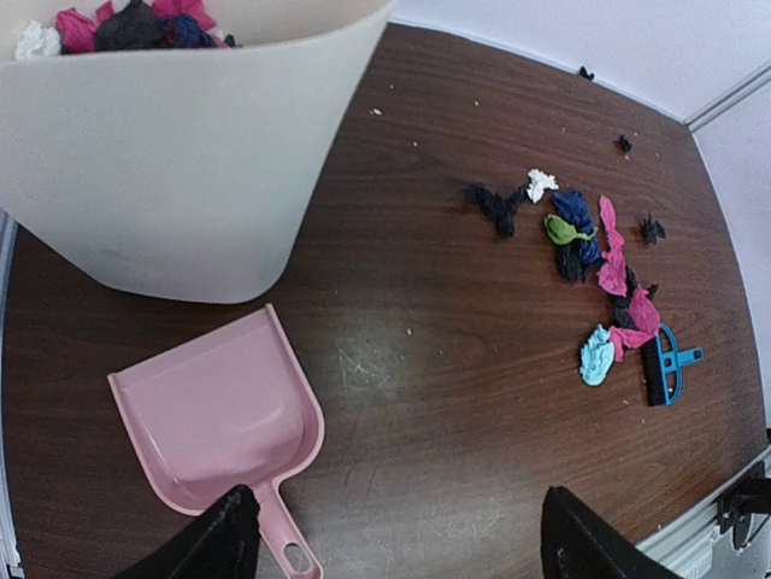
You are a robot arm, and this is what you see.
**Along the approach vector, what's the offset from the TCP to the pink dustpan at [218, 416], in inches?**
6.2 in

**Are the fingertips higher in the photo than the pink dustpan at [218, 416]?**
no

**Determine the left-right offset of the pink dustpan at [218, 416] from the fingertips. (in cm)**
13.8 cm to the left

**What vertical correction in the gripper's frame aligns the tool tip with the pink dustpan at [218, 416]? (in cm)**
11.0 cm down

